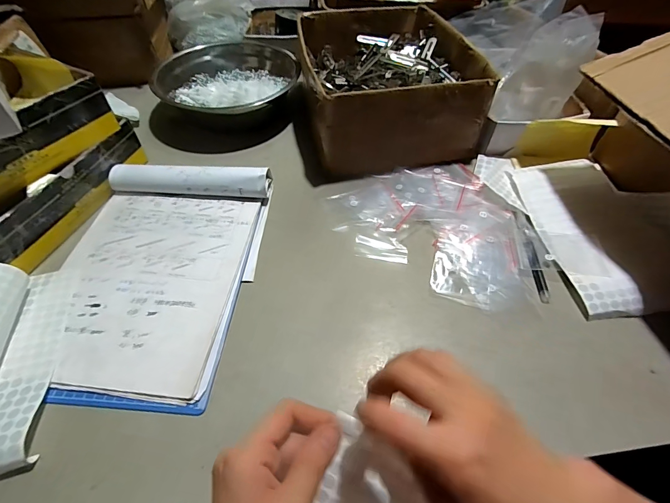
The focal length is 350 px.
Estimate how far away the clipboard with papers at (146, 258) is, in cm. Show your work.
Endpoints: (181, 166), (141, 411)
True size ~ 28.9 cm
Apparent size = sqrt((181 - 141)**2 + (411 - 166)**2) = 248 px
Depth = focal length * true size / apparent size = 350 * 28.9 / 248 = 40.8 cm
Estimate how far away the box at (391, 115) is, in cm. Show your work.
Endpoints: (298, 96), (493, 96)
True size ~ 33.6 cm
Apparent size = 493 - 298 = 195 px
Depth = focal length * true size / apparent size = 350 * 33.6 / 195 = 60.3 cm
